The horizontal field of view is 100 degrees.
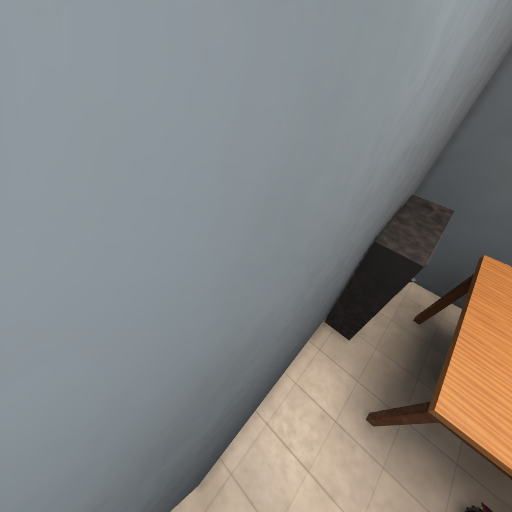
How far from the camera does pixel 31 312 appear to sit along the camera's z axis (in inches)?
2.74

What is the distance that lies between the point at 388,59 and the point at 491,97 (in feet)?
5.243

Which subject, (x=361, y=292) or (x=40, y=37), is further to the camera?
(x=361, y=292)

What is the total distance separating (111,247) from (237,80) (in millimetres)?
77

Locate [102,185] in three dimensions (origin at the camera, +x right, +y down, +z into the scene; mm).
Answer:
(-47, -22, 65)

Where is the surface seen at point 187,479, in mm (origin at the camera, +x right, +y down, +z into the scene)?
(-203, 662, 632)

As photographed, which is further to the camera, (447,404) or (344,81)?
(447,404)

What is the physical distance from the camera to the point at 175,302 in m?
0.124

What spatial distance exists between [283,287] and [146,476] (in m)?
0.305

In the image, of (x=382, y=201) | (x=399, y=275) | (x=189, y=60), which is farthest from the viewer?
(x=399, y=275)

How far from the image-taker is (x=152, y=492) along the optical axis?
14.21 inches

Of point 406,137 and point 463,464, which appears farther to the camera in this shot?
point 463,464

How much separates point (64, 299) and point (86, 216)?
3.3cm

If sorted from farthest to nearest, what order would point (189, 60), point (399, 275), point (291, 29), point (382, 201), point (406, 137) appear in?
point (399, 275) > point (382, 201) > point (406, 137) > point (291, 29) > point (189, 60)

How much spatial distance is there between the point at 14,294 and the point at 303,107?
144 mm

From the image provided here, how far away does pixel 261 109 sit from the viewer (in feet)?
0.313

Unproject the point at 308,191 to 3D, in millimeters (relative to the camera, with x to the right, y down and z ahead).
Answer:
(44, -54, 179)

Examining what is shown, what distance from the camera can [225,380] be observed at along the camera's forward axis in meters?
0.320

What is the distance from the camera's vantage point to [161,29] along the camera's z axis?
0.184ft

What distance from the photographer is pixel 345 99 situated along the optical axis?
14.4 centimetres

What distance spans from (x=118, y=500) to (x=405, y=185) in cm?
102.8

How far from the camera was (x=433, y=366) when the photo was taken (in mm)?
1530

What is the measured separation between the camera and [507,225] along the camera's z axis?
4.349ft
